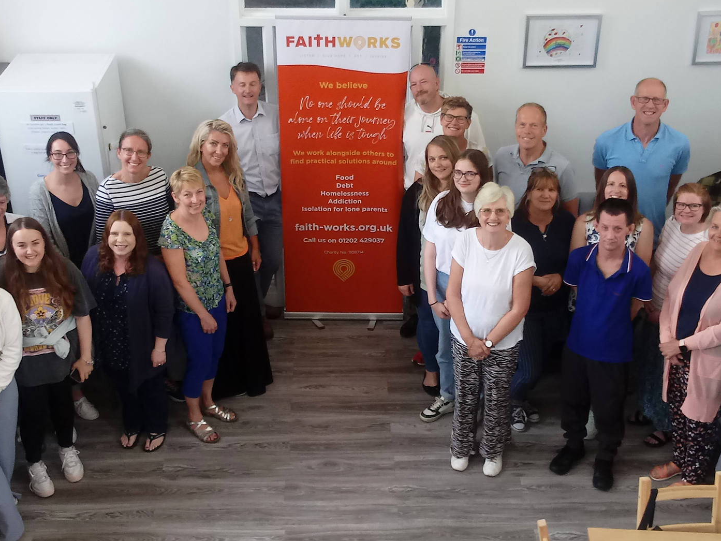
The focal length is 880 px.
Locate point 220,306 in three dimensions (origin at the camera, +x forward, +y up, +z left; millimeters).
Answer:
(4541, -187, 723)

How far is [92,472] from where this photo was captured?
14.8 ft

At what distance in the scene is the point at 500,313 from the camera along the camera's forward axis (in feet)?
13.4

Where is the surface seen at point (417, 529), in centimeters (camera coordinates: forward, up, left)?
(418, -121, -26)

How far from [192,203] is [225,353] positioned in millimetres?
1141

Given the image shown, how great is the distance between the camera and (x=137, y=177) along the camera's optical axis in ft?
14.4

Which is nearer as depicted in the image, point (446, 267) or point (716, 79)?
point (446, 267)

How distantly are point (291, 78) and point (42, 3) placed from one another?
1526mm

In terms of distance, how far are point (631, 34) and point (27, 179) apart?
3570 millimetres

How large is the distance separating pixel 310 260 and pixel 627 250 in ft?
7.25

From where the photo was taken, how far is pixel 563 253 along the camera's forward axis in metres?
4.42

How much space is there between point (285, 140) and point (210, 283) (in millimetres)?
1278

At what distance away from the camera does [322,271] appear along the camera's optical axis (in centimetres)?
568

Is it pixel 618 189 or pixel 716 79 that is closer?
pixel 618 189

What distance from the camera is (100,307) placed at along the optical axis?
4153mm

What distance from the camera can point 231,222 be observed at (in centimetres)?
461

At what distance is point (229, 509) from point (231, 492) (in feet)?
0.38

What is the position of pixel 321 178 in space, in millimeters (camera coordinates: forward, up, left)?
(5392, 562, 239)

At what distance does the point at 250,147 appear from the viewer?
5.20 metres

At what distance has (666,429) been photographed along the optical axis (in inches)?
188
